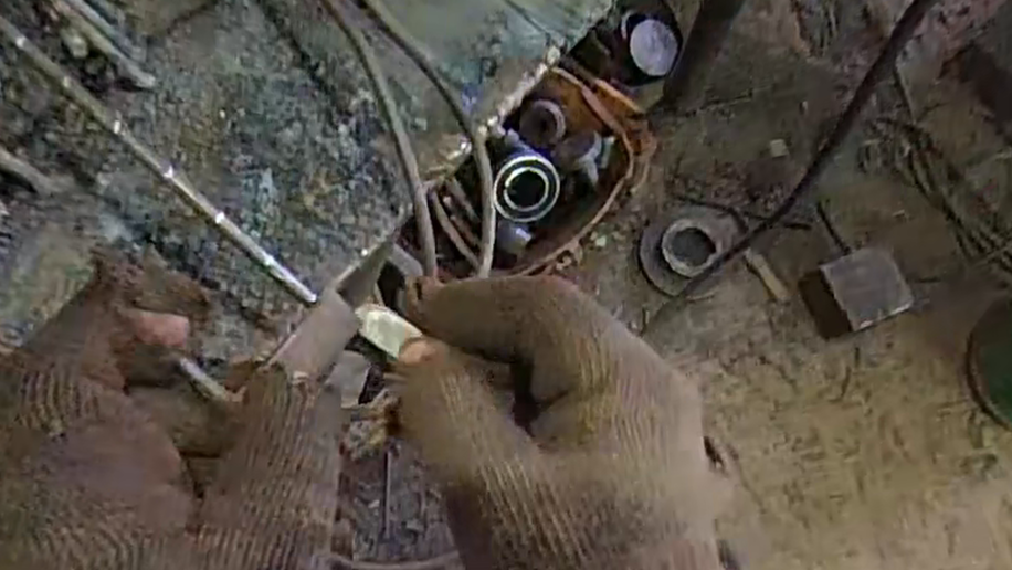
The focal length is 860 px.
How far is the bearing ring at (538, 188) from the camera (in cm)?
109.4
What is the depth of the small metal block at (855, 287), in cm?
119.3
